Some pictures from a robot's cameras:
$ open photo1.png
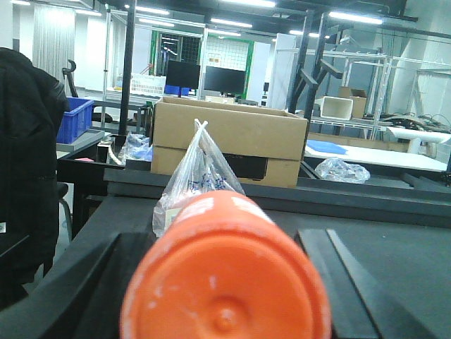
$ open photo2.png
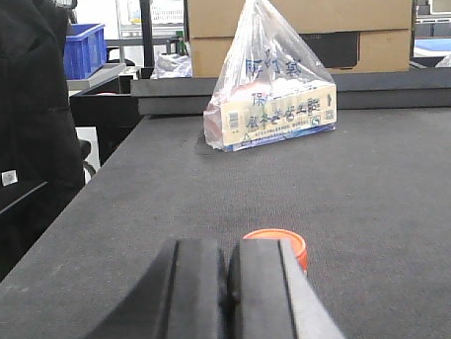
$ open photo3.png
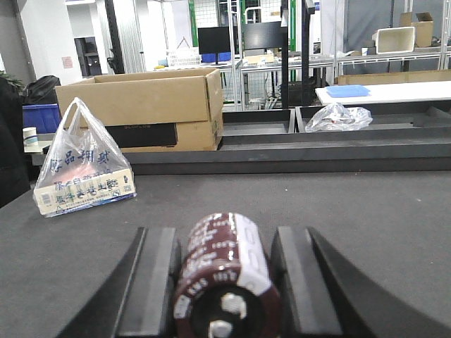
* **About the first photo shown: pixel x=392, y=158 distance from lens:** 93.6 inches.
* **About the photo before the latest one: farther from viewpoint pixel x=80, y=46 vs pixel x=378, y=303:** Pixel x=80, y=46.
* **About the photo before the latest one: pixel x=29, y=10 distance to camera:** 41.3 inches.
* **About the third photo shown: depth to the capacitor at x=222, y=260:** 3.6 inches.
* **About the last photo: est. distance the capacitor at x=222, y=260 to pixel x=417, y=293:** 22.1 inches.
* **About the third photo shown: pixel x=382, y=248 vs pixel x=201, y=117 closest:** Pixel x=382, y=248.
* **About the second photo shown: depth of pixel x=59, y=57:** 42.4 inches.
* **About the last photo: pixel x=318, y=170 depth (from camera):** 38.8 inches.
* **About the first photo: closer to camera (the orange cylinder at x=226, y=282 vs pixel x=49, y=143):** The orange cylinder at x=226, y=282.
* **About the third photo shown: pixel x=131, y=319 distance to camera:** 3.0 inches.
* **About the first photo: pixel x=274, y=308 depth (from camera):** 2.9 inches.
